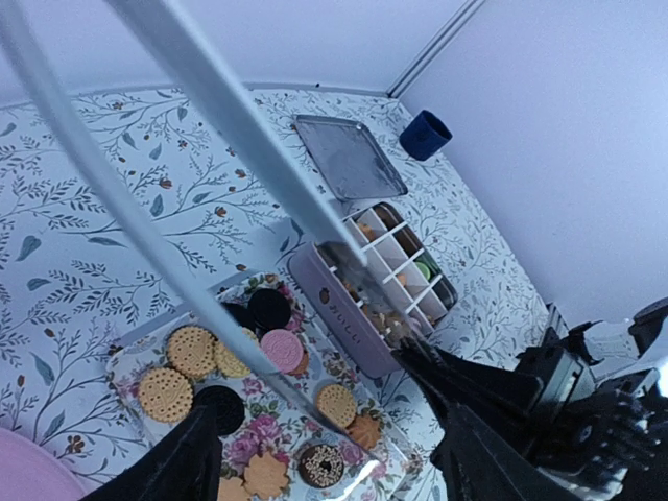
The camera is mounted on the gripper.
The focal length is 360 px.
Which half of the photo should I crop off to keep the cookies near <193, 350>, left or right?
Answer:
right
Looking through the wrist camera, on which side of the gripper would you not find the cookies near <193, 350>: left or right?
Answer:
right
